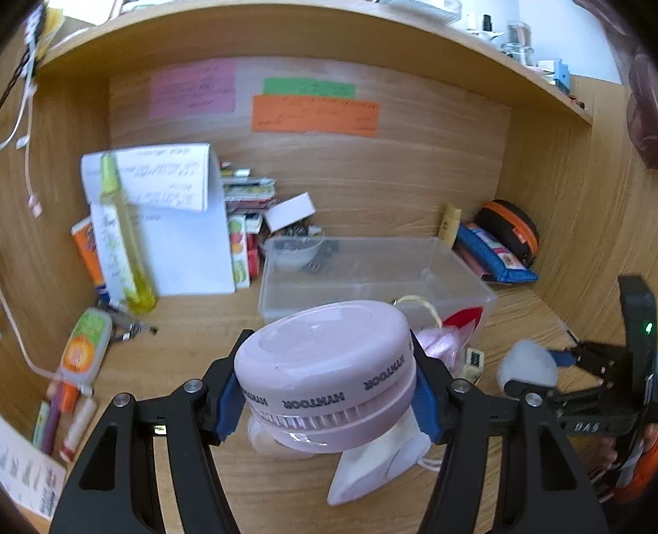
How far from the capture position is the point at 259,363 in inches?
2.89

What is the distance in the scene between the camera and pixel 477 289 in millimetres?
285

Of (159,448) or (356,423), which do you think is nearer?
(356,423)

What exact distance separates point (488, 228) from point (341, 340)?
50.4cm

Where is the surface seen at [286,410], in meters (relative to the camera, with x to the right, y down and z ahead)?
(-0.012, 0.041, 0.067)

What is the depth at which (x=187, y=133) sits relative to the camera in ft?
1.096

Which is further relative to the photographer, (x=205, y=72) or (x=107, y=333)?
(x=205, y=72)

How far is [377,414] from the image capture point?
0.230ft

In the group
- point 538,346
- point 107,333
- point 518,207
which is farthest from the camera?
point 518,207

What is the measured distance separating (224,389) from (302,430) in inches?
1.13

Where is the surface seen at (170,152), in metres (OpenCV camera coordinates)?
(-0.161, -0.116, 0.214)

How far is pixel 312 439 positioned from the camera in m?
0.070

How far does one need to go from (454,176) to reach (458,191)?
0.037m

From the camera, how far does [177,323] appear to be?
294 mm

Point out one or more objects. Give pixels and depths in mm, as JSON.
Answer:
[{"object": "pink fan", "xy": [326, 375], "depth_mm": 66}]

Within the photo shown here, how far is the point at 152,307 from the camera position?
30.6cm

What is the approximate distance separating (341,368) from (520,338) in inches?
14.93

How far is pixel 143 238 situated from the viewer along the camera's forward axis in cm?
28.9
